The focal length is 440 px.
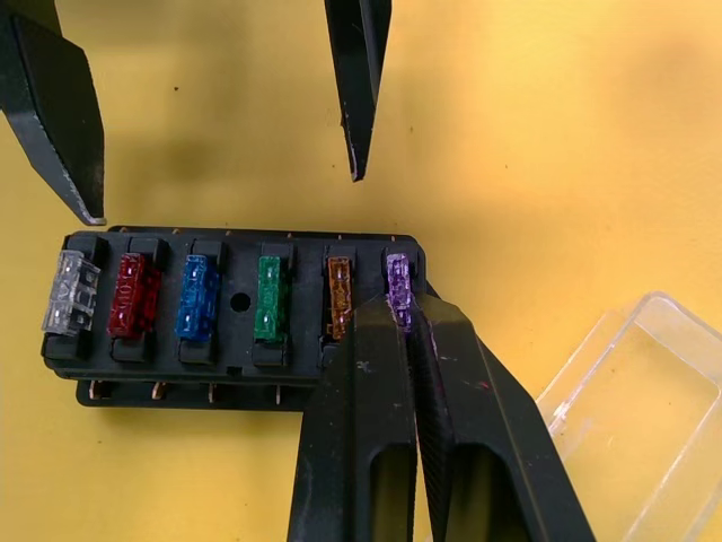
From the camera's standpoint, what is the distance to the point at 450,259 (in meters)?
0.136

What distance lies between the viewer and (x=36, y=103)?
0.335 feet

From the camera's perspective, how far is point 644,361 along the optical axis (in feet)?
0.407

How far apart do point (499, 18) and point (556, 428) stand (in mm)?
148

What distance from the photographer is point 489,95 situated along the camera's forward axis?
0.514ft

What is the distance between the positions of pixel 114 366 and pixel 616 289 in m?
0.139

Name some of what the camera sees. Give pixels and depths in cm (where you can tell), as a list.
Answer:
- purple fuse [397, 276]: 10.1 cm
- clear cover [639, 418]

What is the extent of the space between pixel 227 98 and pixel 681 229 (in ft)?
0.516

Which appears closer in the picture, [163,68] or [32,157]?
[32,157]

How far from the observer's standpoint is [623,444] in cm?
11.7

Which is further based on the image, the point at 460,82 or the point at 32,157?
the point at 460,82

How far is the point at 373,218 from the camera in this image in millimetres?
141

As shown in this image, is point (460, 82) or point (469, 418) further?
point (460, 82)

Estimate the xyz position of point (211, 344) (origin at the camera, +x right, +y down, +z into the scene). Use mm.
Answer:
(-35, 18, 103)

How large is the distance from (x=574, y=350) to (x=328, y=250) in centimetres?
7.6

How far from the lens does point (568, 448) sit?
11.7cm

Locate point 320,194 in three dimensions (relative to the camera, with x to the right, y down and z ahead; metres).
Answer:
(-0.013, -0.023, 0.143)

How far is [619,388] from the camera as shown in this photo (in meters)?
0.122
